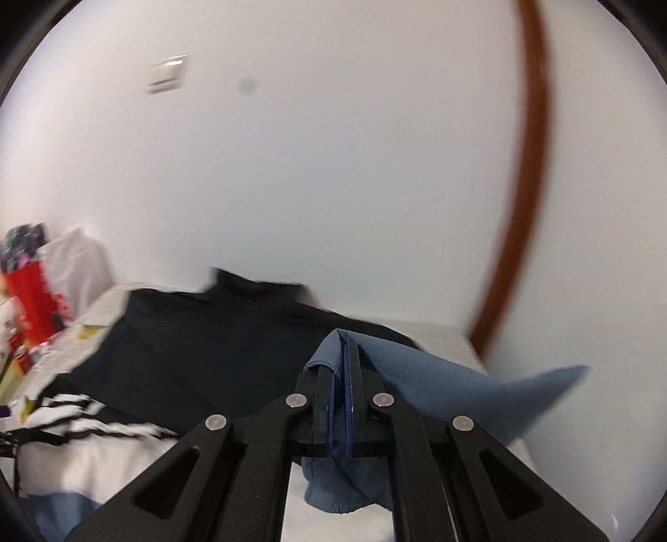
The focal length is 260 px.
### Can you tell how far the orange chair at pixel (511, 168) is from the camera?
There isn't an orange chair in this view.

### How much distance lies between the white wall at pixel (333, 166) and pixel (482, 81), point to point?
approx. 0.406 m

